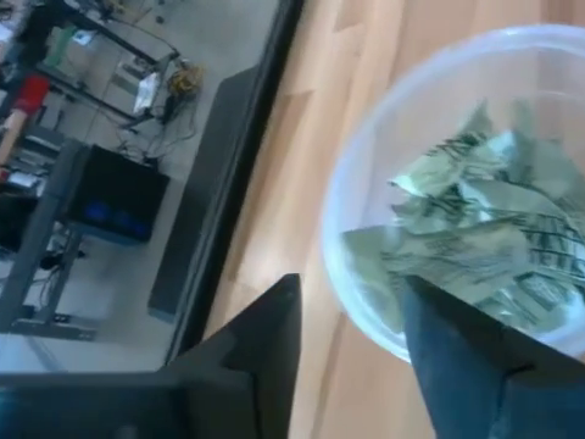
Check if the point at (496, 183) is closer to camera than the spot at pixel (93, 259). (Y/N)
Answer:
Y
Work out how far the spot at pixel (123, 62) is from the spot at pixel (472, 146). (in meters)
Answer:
3.68 metres
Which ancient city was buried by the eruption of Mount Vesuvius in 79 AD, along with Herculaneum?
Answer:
Pompeii
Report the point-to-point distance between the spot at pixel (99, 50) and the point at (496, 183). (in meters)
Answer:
4.22 metres
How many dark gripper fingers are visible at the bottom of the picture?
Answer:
There are two gripper fingers.
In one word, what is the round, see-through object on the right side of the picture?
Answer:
Bowl
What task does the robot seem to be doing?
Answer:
Picking up green packets
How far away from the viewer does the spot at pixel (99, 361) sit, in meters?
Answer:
2.43 metres
